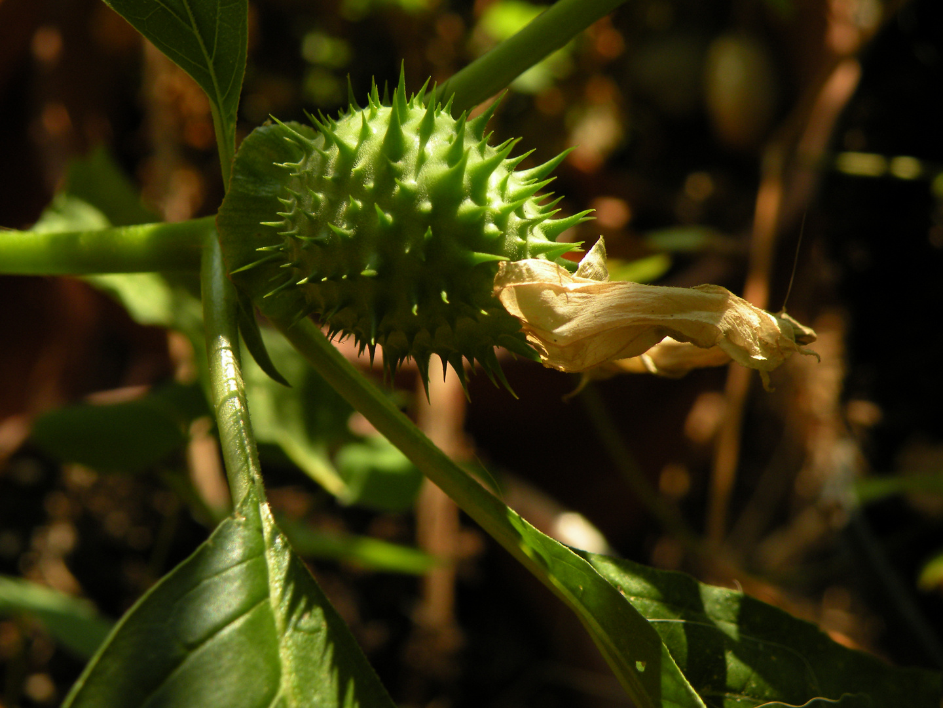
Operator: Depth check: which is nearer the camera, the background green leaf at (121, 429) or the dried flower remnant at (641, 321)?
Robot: the dried flower remnant
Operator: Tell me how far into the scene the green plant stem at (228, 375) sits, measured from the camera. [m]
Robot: about 0.120 m
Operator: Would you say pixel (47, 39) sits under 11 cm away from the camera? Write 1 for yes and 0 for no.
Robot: 0
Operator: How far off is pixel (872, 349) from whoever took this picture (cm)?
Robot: about 23.2 cm
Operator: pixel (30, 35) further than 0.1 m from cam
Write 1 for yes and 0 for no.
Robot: 1
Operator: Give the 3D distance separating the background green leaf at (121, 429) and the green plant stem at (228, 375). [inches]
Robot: about 3.4 in
